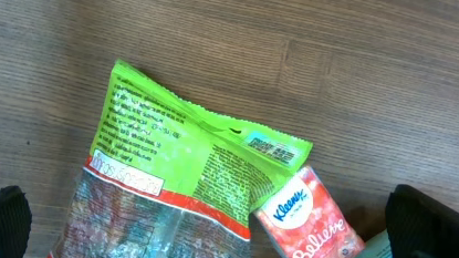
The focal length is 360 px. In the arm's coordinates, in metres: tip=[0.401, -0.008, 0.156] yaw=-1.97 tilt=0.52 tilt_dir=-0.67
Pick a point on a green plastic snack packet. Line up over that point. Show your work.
Green plastic snack packet: at (188, 165)
Where the gripper would land: (177, 141)
Offset right in the image ≈ 0.007 m
Offset up in the image ≈ -0.014 m
Image right, in the arm's axes = (cos(yaw), sin(yaw)) = (cos(-1.97), sin(-1.97)) = (-0.389, -0.921)
Image up, in the arm's axes = (-sin(yaw), cos(yaw)) = (0.921, -0.389)
Move = offset right * image right + offset up * image up = 0.007 * (-0.389, -0.921) + (-0.014) * (0.921, -0.389) = (-0.016, -0.001) m
Target = tip + move = (0.401, -0.008) + (-0.016, -0.001) = (0.385, -0.009) m
Length of the move = sqrt((-0.016)^2 + (-0.001)^2) = 0.016 m
Lined up already (within 0.02 m)? 0.016 < 0.02, so yes
